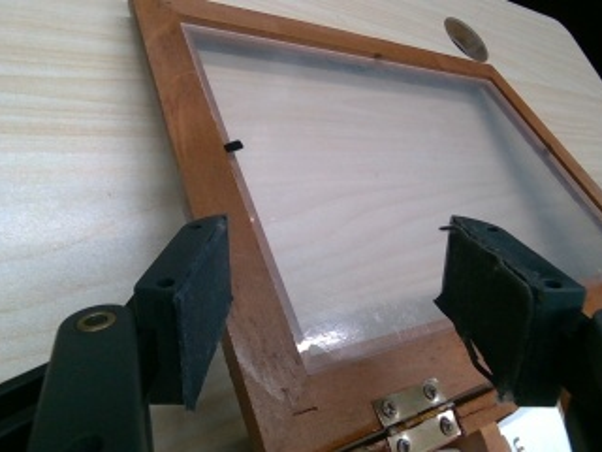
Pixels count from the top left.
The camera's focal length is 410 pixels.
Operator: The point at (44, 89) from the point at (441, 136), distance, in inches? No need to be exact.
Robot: 9 in
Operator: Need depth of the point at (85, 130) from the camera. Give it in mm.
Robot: 153 mm
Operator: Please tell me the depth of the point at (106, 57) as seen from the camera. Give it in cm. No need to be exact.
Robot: 17 cm
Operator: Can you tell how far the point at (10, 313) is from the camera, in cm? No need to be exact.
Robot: 12 cm
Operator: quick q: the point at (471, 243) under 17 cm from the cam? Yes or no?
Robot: yes
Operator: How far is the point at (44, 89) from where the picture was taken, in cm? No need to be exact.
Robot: 15 cm
